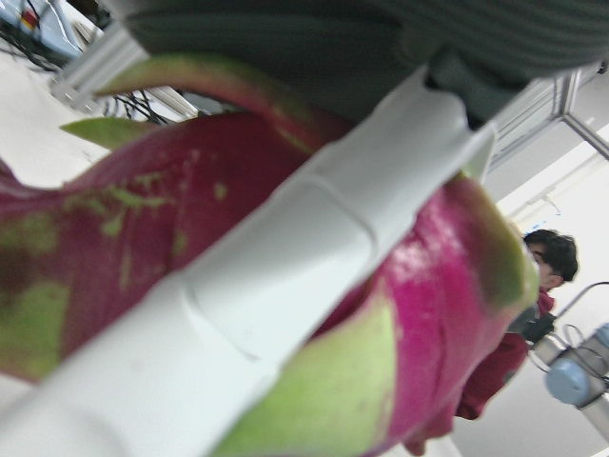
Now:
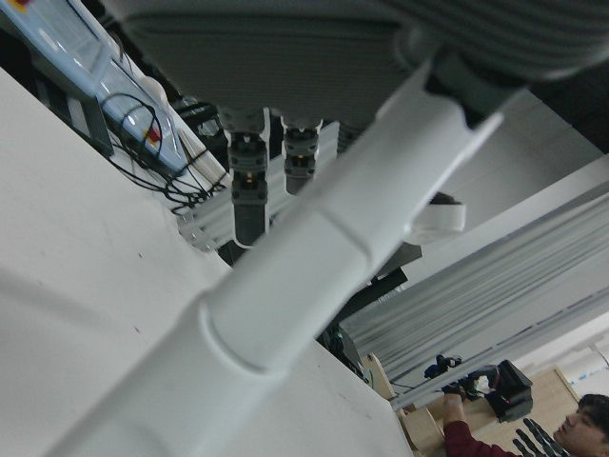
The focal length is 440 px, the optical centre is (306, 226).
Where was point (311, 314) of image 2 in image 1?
moved
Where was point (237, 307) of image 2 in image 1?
moved
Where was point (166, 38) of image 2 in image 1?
on the gripper
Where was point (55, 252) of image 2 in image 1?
out of view
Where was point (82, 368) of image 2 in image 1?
out of view
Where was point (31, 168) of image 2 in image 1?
out of view
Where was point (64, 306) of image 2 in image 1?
out of view
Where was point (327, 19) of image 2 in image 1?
moved
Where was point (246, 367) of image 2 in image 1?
moved
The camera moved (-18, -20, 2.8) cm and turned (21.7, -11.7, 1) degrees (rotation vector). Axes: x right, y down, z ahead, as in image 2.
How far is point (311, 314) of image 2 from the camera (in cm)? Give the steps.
Match in image 1: it moved, so can't triangulate
Estimated depth ~ 7.0 cm
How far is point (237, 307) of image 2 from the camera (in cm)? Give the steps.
Match in image 1: it moved, so can't triangulate
Estimated depth ~ 6.9 cm
